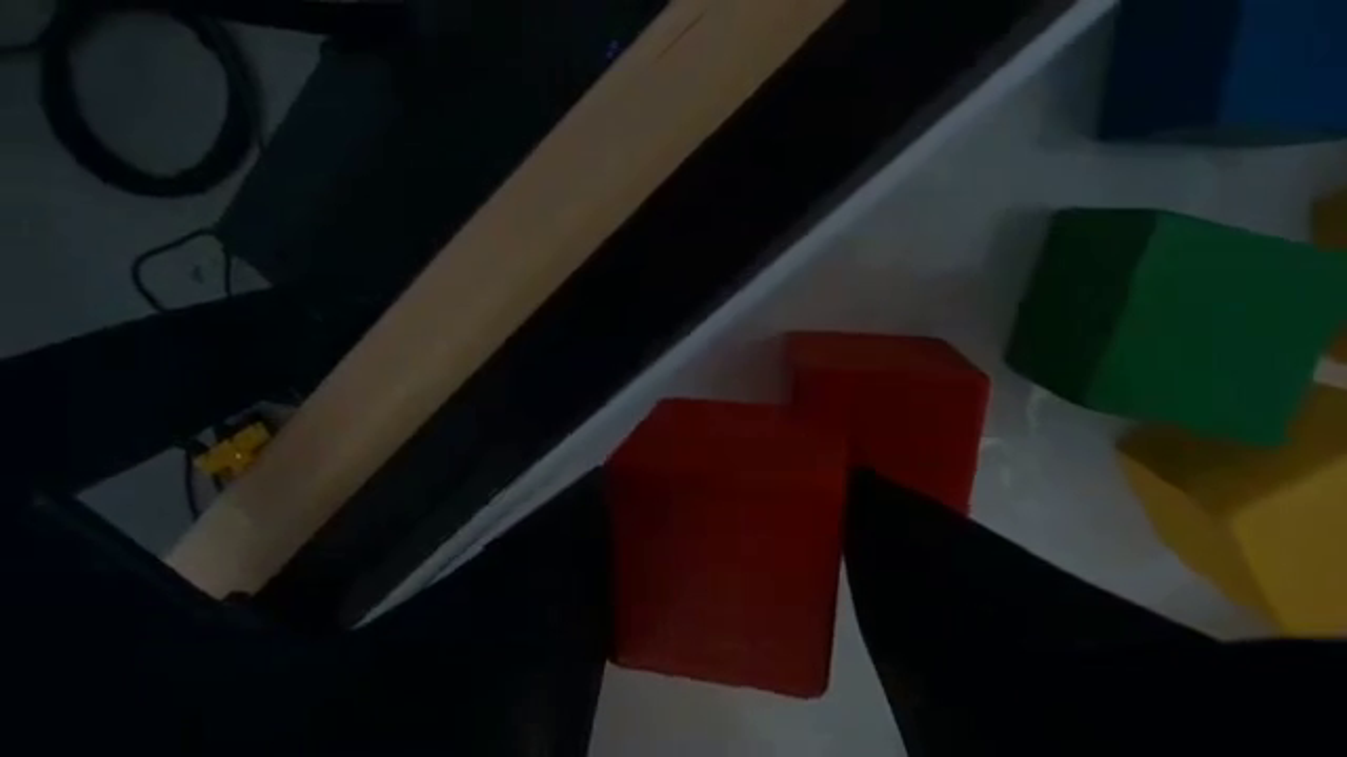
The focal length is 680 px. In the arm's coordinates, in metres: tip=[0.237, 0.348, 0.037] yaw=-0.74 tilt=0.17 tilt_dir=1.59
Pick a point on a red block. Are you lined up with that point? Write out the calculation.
Red block: pixel (725, 535)
Spot straight below the gripper: (741, 504)
Offset right in the picture ≈ -0.001 m
Offset up in the picture ≈ 0.004 m
Picture right, in the arm's axes = (cos(yaw), sin(yaw)) = (cos(-0.74), sin(-0.74)) = (0.738, -0.674)
Picture up, in the arm's axes = (-sin(yaw), cos(yaw)) = (0.674, 0.738)
Move = offset right × picture right + offset up × picture up = -0.001 × (0.738, -0.674) + 0.004 × (0.674, 0.738) = (0.002, 0.004) m
Target = tip + move = (0.237, 0.348) + (0.002, 0.004) = (0.239, 0.352) m
Distance to move = √(0.002² + 0.004²) = 0.004 m
Lined up (within 0.02 m)? 0.004 < 0.02, so yes
